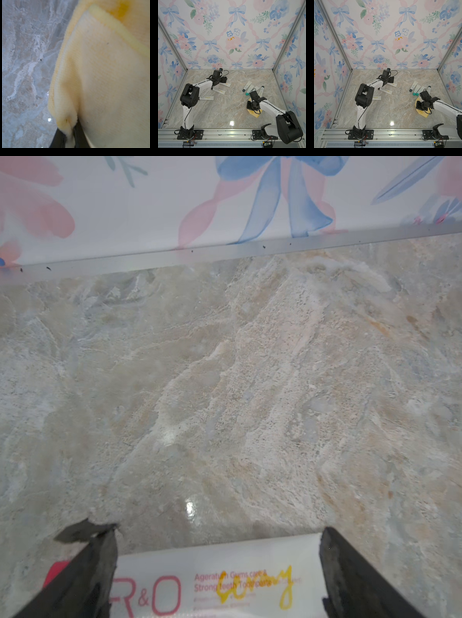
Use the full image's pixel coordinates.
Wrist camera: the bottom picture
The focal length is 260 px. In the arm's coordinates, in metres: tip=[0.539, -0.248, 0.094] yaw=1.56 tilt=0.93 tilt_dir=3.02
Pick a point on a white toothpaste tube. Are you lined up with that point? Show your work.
White toothpaste tube: pixel (215, 581)
Spot straight below the gripper: (204, 528)
Error right in the picture ~ 0.006 m
Error up in the picture ~ -0.025 m
Picture right, in the arm's axes = (cos(yaw), sin(yaw)) = (cos(1.56), sin(1.56)) = (0.011, 1.000)
Picture up, in the arm's axes = (-sin(yaw), cos(yaw)) = (-1.000, 0.011)
Move = error right * picture right + error up * picture up = 0.006 * (0.011, 1.000) + (-0.025) * (-1.000, 0.011) = (0.025, 0.006) m
Goal = tip + move = (0.539, -0.248) + (0.025, 0.006) = (0.564, -0.242) m
Distance to move = sqrt(0.025**2 + 0.006**2) = 0.026 m
Lined up (within 0.02 m)? 0.026 >= 0.02, so no
